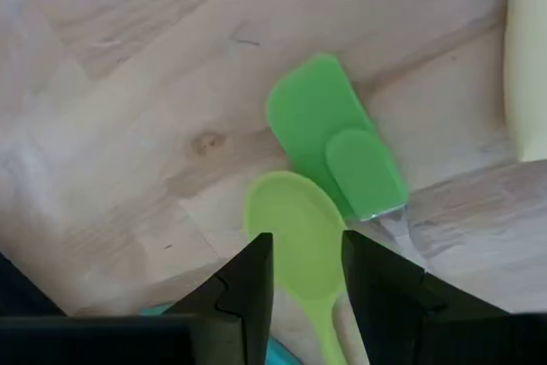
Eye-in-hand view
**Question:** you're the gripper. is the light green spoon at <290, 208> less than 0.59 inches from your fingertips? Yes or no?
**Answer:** No.

